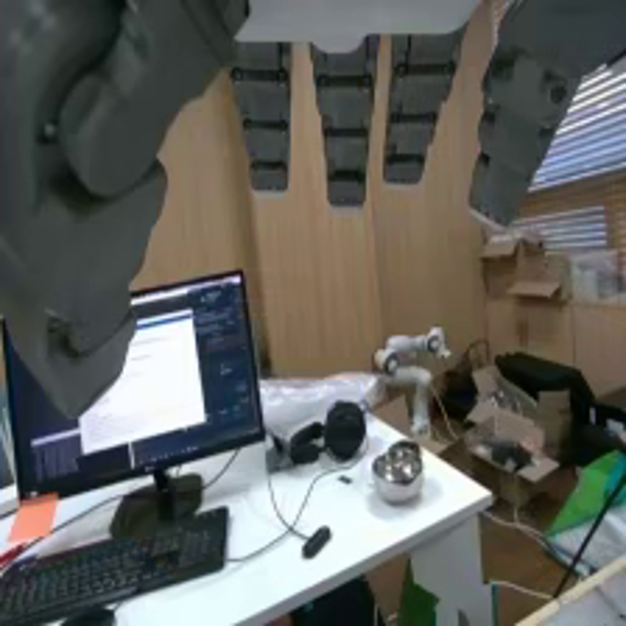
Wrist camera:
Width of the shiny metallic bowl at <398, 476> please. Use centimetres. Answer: 9.9 centimetres
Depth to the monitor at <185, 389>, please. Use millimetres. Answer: 920 millimetres
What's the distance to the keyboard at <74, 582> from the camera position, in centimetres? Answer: 71.7 centimetres
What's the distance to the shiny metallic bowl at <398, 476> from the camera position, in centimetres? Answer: 79.4 centimetres
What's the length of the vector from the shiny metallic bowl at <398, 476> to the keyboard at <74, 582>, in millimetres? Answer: 645 millimetres
